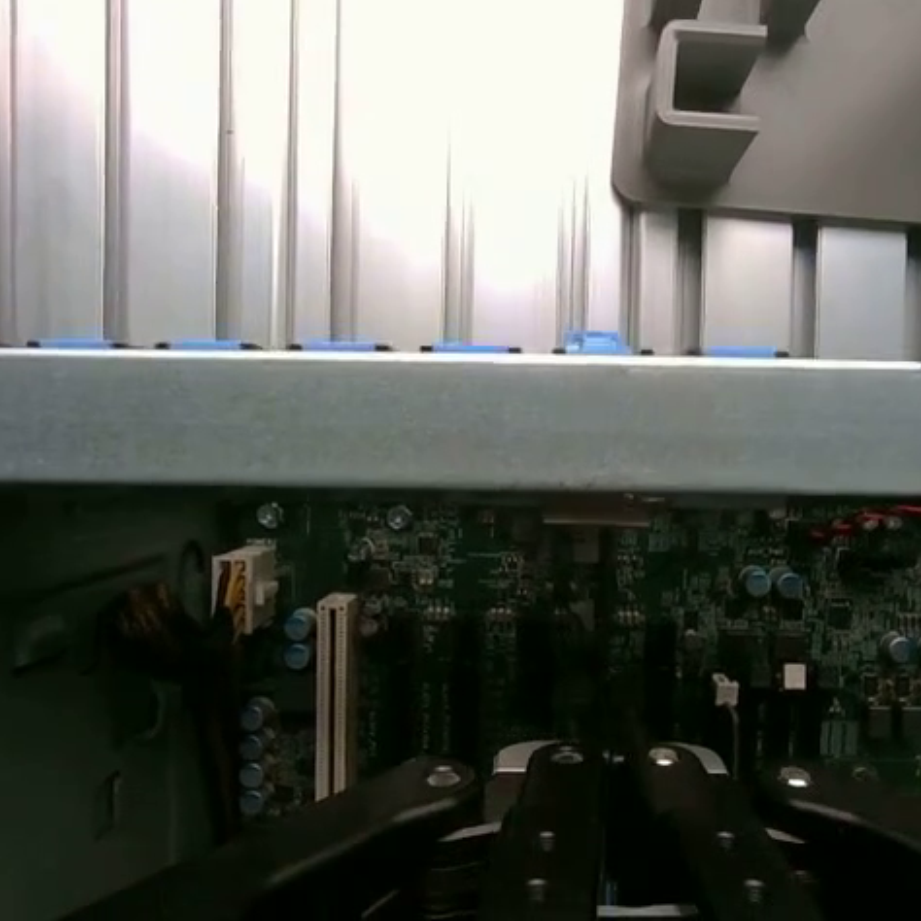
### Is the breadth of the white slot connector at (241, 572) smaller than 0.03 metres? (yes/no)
yes

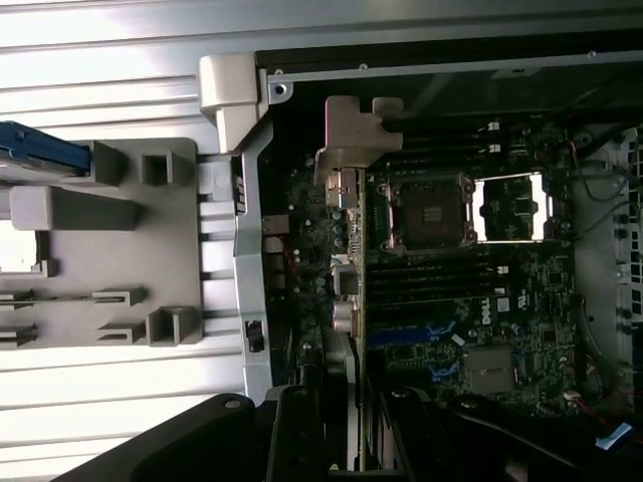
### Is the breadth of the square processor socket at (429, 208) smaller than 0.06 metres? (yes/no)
no

